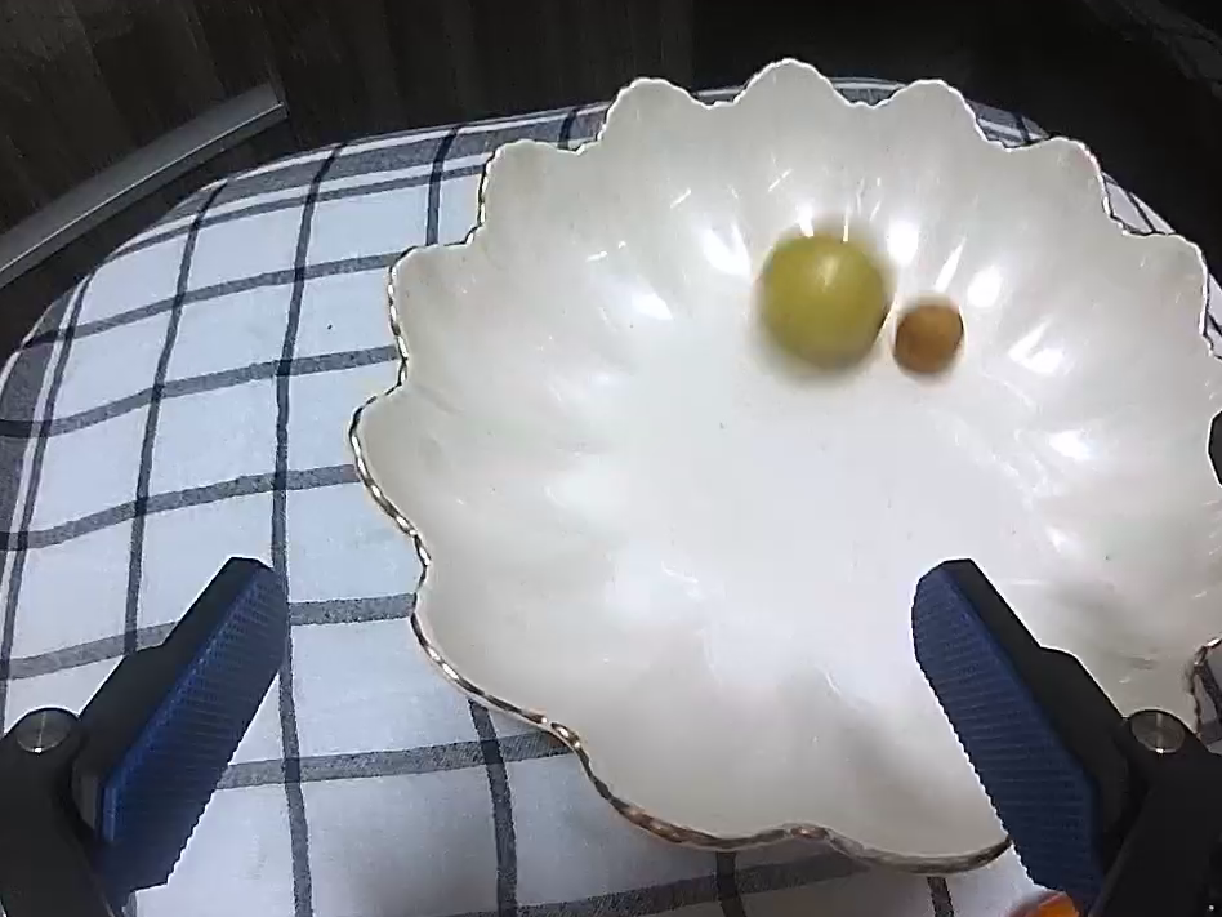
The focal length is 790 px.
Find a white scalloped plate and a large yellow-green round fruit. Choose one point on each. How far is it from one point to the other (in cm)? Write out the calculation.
White scalloped plate: at (676, 541), depth ≈ 24.5 cm
Large yellow-green round fruit: at (819, 285), depth ≈ 27.0 cm
Difference across the image ≈ 9.8 cm
Depth difference = 27.0 − 24.5 = 2.5 cm
Straight-line distance = √(difference across the image² + depth difference²) = √(9.8² + 2.5²) = 10.1 cm
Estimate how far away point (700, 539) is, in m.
0.246
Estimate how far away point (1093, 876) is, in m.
0.052
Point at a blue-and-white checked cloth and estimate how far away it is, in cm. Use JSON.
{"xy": [375, 913], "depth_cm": 17.6}
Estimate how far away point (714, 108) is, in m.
0.303
